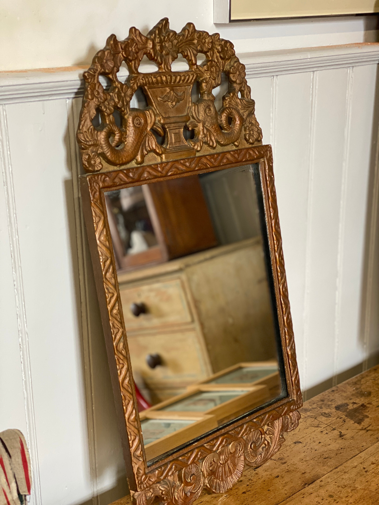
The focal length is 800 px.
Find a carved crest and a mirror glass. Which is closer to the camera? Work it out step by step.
Carved crest: at (164, 99), depth ≈ 114.5 cm
Mirror glass: at (196, 303), depth ≈ 136.4 cm
Comparison: 114.5 < 136.4
Closer to the camera: carved crest
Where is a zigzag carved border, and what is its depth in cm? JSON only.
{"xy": [237, 436], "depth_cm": 122.1}
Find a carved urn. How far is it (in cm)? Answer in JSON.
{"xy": [171, 108], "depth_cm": 115.3}
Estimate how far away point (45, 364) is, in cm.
114.3
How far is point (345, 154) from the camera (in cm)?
148.1
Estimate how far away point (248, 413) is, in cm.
126.4
